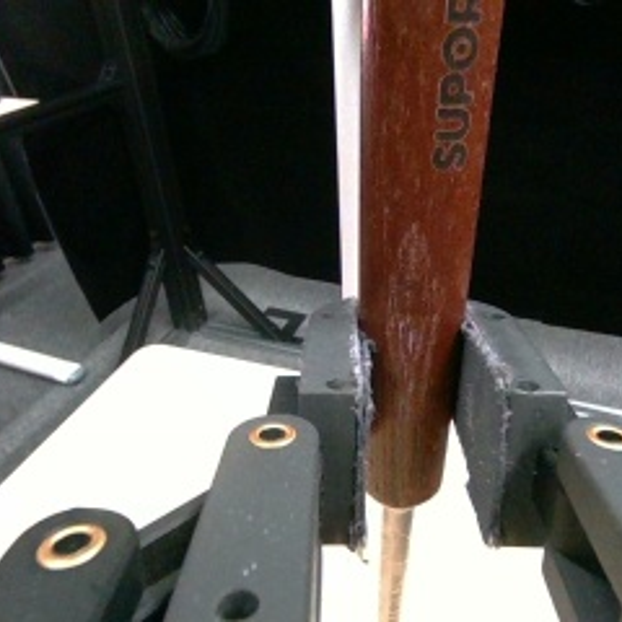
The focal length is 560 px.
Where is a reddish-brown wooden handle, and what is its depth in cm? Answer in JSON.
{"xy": [431, 37], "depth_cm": 7.2}
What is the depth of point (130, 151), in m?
1.53
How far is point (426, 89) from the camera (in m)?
0.07
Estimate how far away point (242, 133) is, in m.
1.57
